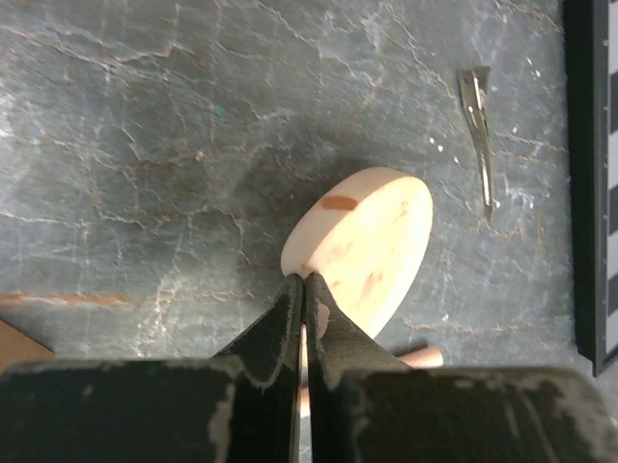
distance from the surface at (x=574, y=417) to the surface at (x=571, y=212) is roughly 11.6 inches
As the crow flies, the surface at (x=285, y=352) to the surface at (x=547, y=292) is 10.9 inches.
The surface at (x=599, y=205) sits 10.0 inches from the camera.
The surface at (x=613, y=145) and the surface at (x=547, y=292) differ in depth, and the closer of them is the surface at (x=613, y=145).
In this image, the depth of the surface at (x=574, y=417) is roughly 1.2 inches.
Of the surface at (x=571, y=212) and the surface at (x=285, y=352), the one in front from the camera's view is the surface at (x=285, y=352).
